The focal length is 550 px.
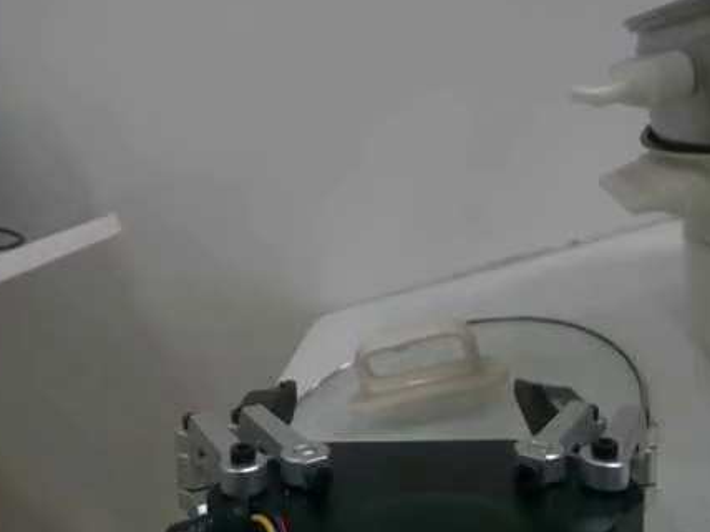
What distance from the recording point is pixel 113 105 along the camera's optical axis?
69.7cm

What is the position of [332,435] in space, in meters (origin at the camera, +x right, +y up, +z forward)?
(-0.017, -0.129, 0.419)

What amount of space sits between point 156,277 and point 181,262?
0.05m

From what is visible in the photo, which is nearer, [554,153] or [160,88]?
[554,153]

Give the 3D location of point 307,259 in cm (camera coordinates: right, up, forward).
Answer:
(-6.0, 0.9, 70.6)

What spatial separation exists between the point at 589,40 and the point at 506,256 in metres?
0.25

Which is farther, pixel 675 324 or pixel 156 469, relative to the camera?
pixel 156 469

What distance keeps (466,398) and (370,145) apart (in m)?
0.35

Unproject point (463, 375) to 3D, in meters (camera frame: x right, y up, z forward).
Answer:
(0.076, -0.076, 0.378)

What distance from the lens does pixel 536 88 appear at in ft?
1.91

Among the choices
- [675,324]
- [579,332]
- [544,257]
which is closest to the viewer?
[675,324]

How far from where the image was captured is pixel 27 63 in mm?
705

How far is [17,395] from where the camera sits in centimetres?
89.2

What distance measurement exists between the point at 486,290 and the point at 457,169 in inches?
5.76

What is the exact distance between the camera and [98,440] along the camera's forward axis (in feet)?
2.91

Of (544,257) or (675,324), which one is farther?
(544,257)

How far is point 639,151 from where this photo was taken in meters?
0.58

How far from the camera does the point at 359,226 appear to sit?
0.68m

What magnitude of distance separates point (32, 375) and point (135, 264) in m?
0.29

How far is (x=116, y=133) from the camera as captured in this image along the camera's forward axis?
2.320 feet

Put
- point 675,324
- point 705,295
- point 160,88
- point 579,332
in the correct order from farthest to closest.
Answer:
point 160,88, point 579,332, point 675,324, point 705,295

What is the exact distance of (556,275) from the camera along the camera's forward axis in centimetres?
56.2

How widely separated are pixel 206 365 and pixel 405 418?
0.47 m
